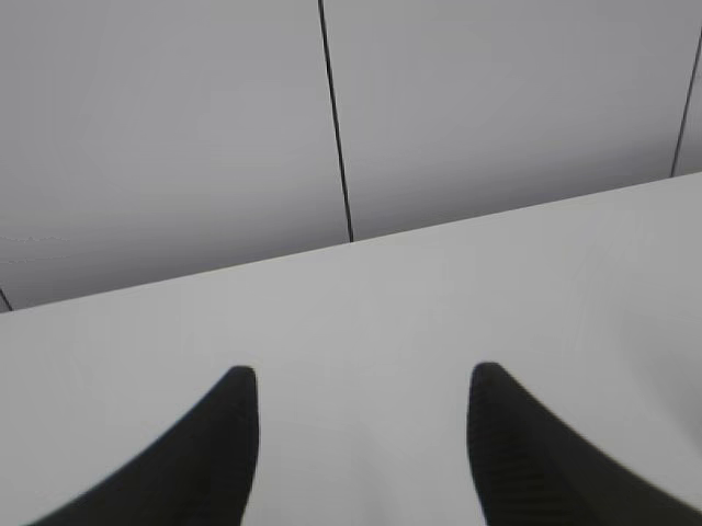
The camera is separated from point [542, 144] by 0.594 m.
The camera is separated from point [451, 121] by 0.567 m.
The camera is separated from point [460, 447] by 0.316 m.
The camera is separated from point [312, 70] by 0.517 m.
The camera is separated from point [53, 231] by 0.566 m.
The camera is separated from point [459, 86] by 0.549 m.
